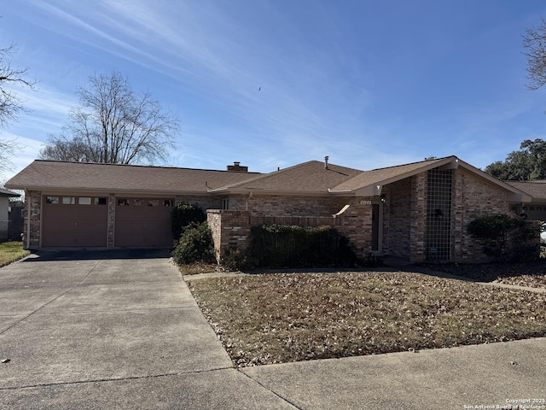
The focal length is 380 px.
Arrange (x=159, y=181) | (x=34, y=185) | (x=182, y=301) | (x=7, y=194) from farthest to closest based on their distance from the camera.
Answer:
(x=7, y=194), (x=159, y=181), (x=34, y=185), (x=182, y=301)

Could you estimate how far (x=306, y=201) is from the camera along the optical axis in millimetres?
15180

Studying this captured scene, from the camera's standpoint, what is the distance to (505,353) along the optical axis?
5.20 meters

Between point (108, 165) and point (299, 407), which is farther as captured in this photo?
point (108, 165)

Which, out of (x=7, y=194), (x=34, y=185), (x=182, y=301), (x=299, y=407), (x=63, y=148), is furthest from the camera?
(x=63, y=148)

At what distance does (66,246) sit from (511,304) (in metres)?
16.1

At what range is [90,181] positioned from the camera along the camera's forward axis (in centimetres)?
1658

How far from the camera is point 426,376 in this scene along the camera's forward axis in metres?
4.42

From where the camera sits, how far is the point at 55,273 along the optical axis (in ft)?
36.0

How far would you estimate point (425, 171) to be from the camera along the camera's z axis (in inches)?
527

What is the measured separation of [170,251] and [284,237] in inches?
254

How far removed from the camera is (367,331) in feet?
19.0

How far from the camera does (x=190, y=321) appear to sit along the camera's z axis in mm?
6449

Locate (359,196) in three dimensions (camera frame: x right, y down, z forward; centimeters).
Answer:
(294, -30, 1306)

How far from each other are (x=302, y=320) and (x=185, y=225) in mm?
11062

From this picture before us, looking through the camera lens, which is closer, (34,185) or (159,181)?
(34,185)

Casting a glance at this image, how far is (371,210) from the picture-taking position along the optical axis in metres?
13.1

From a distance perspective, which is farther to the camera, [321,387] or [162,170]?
[162,170]

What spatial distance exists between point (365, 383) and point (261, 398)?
3.89 ft

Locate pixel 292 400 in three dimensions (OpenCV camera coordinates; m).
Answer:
(0.19, 1.92, 3.79)

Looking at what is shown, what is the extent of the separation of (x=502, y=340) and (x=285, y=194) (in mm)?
9725

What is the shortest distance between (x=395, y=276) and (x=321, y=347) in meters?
6.24

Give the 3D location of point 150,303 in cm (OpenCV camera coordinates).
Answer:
(-243, 196, 764)
